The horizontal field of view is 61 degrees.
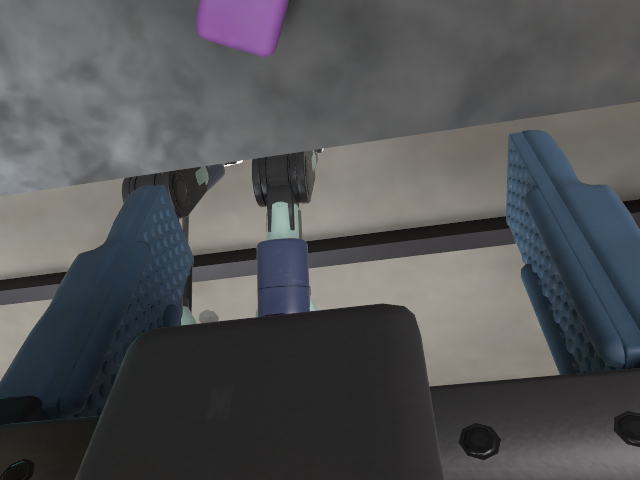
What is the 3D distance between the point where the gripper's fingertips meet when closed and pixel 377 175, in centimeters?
114.0

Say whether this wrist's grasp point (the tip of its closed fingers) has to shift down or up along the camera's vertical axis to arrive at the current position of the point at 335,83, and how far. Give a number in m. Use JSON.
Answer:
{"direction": "up", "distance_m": 0.078}

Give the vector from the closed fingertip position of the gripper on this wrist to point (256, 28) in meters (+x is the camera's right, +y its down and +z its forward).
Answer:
(-0.035, -0.088, 0.099)

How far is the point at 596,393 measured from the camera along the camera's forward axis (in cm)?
6.8

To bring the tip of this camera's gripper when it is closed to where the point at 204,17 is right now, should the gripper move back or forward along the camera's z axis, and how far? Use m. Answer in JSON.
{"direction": "forward", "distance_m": 0.097}

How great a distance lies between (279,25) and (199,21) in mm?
38

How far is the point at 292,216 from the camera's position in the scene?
0.78 meters

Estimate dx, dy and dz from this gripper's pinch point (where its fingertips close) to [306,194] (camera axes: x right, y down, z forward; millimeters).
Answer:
(-25, -55, 636)

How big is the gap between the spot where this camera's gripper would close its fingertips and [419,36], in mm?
177

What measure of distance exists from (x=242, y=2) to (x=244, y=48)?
21 millimetres

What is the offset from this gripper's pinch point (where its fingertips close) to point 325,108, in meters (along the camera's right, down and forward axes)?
(-0.002, -0.066, 0.164)

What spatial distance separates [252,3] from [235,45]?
0.02 meters

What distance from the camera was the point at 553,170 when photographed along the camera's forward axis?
0.12 meters

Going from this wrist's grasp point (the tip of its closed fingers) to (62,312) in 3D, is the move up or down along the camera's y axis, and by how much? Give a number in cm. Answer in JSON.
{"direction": "down", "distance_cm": 2.7}

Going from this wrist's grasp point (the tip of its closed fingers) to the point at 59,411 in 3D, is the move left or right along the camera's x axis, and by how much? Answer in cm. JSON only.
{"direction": "left", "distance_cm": 5.1}

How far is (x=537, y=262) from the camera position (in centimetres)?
13.0

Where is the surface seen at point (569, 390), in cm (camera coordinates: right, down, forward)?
(3.1, 1.9, 6.9)

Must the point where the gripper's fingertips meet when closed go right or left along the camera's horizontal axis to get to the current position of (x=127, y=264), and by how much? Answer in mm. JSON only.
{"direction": "left", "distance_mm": 50}

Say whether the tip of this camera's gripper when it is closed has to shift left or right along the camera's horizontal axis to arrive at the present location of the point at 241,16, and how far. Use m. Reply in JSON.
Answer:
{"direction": "left", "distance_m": 0.041}

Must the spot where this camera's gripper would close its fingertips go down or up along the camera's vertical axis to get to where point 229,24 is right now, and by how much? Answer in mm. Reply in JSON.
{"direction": "up", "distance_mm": 90}
